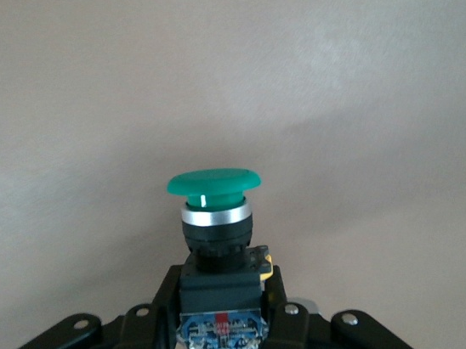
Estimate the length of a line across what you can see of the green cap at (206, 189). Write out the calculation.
Actual span ≈ 3.5 cm
Opposite edges: (167, 189), (250, 189)
Span in pixels = 250 - 167 = 83 px
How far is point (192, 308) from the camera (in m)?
0.125
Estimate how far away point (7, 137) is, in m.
0.228
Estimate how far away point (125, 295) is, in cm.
24.5
